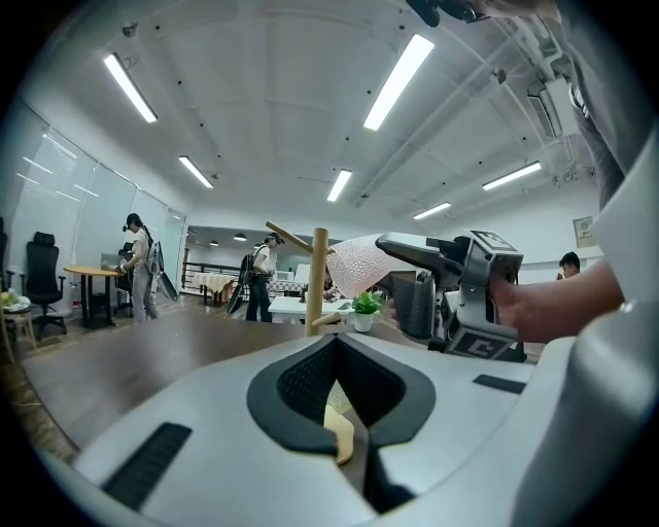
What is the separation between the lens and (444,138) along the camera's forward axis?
198.1 centimetres

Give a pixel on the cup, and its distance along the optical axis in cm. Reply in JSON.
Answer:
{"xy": [361, 267], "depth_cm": 20.7}

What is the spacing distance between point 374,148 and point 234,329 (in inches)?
142.66

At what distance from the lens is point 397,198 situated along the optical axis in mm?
4297

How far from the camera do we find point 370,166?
3299 mm

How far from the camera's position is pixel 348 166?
3.396 meters

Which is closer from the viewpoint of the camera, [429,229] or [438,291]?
[438,291]

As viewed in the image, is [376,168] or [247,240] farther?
[247,240]

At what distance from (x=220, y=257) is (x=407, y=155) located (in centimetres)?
619.6

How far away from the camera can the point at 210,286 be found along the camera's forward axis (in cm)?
287.1

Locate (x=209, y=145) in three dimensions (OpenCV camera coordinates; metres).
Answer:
(-2.748, -2.589, 2.502)

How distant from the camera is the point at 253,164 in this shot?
10.920 feet

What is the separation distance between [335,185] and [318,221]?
1.877 meters

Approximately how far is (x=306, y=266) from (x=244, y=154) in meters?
3.479

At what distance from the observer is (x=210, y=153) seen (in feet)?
9.037

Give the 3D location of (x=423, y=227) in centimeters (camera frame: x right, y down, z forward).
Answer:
(364.4, -126.6, 557.0)

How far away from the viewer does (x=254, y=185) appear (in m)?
4.116

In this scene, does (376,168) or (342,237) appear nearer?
(376,168)
